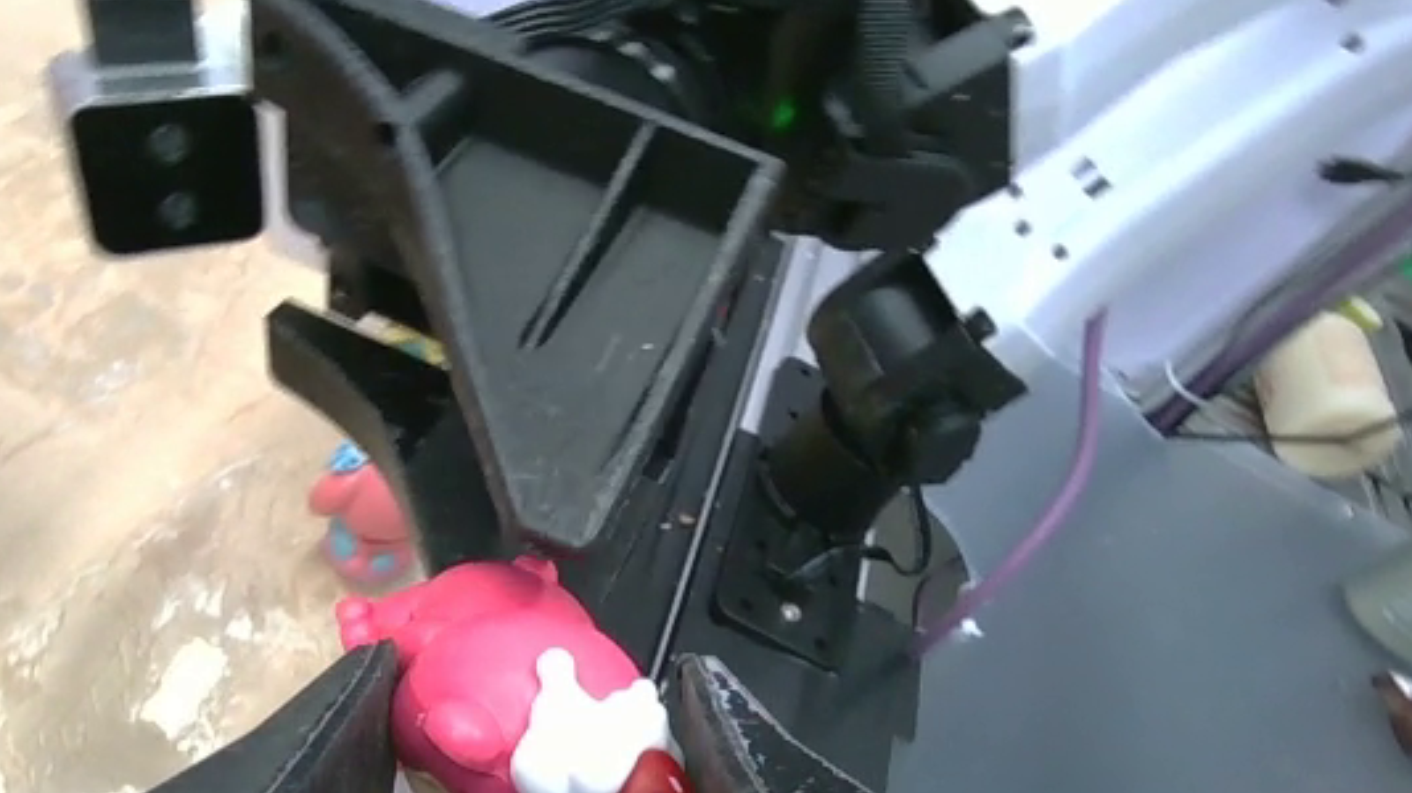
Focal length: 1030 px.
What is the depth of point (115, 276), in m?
0.46
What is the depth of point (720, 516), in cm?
51.9
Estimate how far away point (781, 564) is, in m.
0.50
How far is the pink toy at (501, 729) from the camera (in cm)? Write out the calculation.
Physical size ≈ 3.3 cm
Opposite edges: (401, 759), (652, 685)
Size in the image = √((652 - 401)² + (759 - 685)²) = 262 px
Distance = focal length · physical size / size in the image = 1030 · 3.3 / 262 = 13.0 cm
